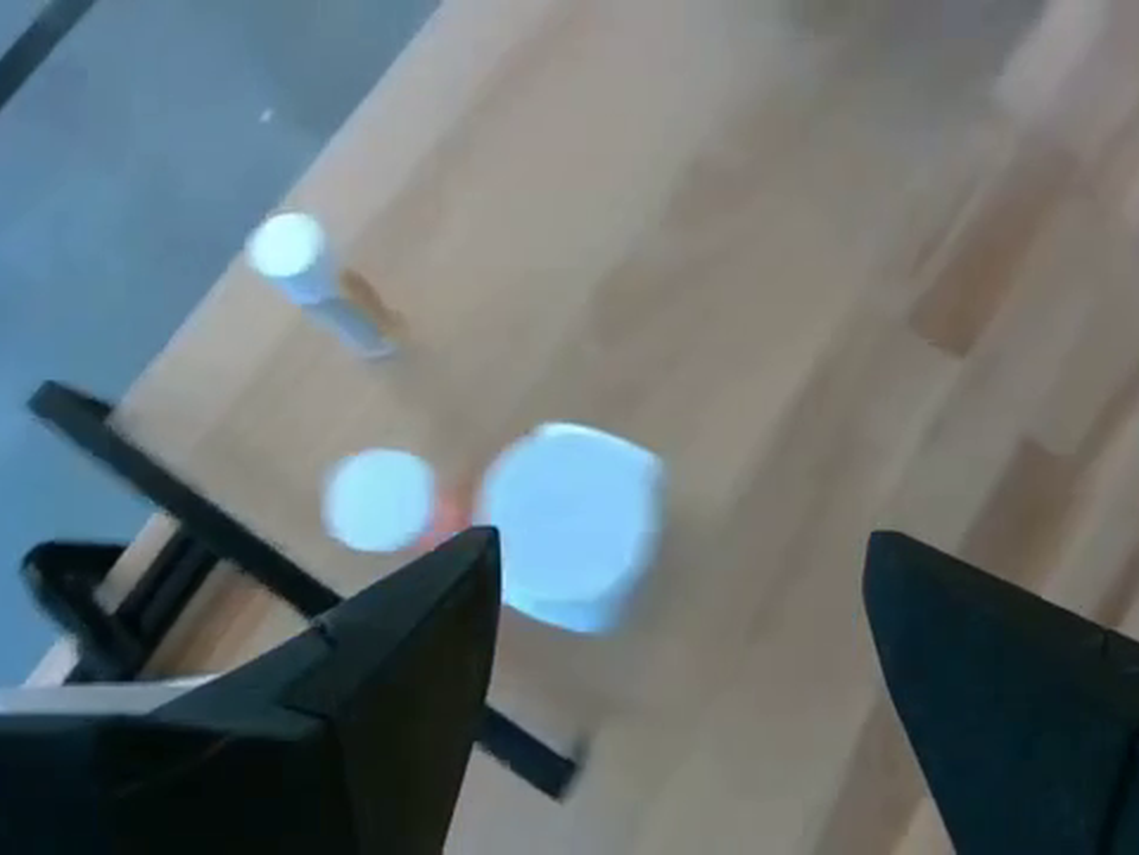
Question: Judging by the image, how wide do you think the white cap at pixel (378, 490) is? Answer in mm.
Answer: 28

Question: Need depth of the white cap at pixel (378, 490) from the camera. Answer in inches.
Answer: 7.7

